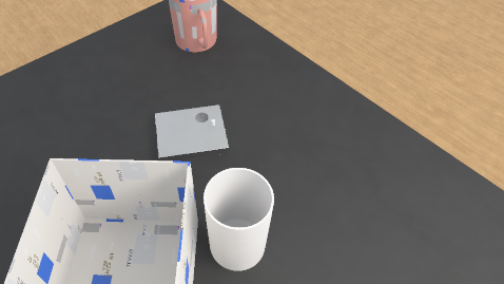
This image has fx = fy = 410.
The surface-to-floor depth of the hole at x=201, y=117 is 0.6 inches.
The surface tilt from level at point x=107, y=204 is 90°.
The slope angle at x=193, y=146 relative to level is 1°.
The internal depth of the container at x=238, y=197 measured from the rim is 5.2 inches.
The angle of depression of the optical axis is 53°.
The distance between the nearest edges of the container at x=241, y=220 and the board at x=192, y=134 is 4.8 inches.
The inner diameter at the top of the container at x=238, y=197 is 3.2 inches.
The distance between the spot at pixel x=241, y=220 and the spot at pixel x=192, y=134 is 6.9 inches.
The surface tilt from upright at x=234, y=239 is 1°.
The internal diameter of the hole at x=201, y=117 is 0.9 inches.
